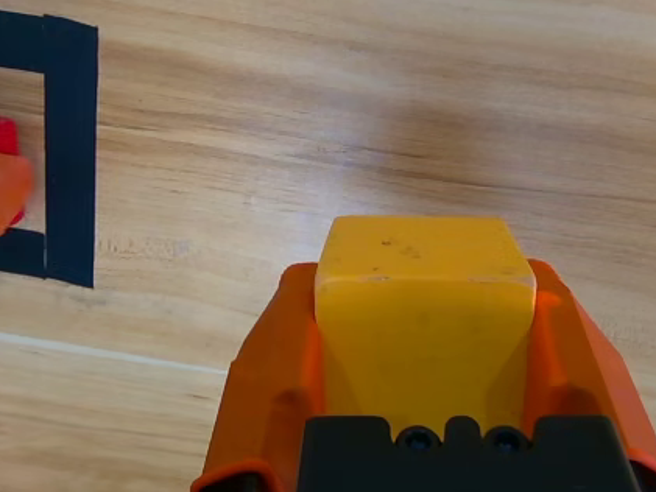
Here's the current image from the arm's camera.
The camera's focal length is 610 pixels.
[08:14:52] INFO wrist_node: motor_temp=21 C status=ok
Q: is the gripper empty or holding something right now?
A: it's holding a yellow block between its fingers.
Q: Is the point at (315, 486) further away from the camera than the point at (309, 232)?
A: No.
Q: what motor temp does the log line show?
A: 21 c
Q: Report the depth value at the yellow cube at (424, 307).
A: 11.7cm.
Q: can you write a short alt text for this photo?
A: a yellow block held between orange gripper fingers above a light wooden surface.
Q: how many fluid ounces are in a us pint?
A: there are 16 fluid ounces in a us pint.
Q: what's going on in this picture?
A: an orange gripper is holding a yellow block over a wood-grain surface, with part of a dark tape outline and some red and orange objects at the left edge.
